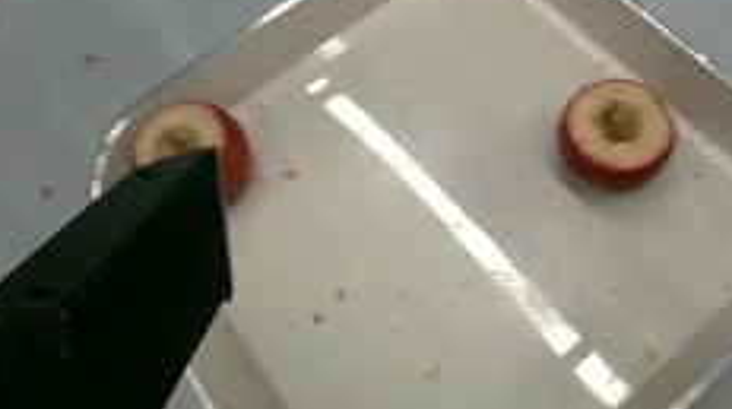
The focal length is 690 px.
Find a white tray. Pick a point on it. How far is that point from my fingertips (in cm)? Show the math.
Where the fingertips would meet: pixel (506, 169), depth ≈ 11.2 cm
White tray: pixel (489, 315), depth ≈ 17.2 cm
Forward = object depth - fingertip depth = 17.2 - 11.2 = 6.0 cm
Right of the fingertips ≈ 0.1 cm
Down from the fingertips ≈ 4.0 cm
Total distance = √(forward² + right² + down²) = √(6.0² + 0.1² + 4.0²) = 7.2 cm
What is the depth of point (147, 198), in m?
0.077
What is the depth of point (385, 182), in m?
0.192
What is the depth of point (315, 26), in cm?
21.3
